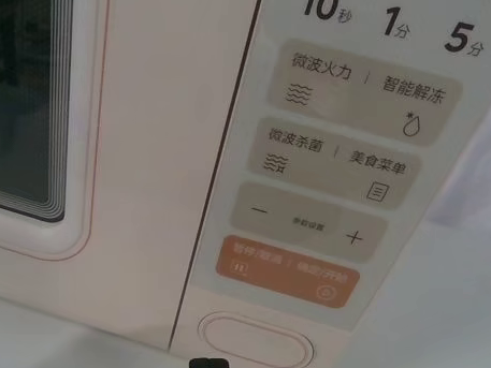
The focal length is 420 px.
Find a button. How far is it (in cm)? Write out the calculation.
Pixel: (239, 336)
Edges: (199, 324), (312, 359)
Apparent span = sqrt((312 - 199)**2 + (359 - 324)**2) = 118 px
Real span ~ 5.8 cm
Depth = focal length * real span / apparent span = 420 * 5.8 / 118 = 20.6 cm
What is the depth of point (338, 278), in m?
0.18
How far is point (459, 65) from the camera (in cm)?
13.0
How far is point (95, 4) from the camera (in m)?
0.14
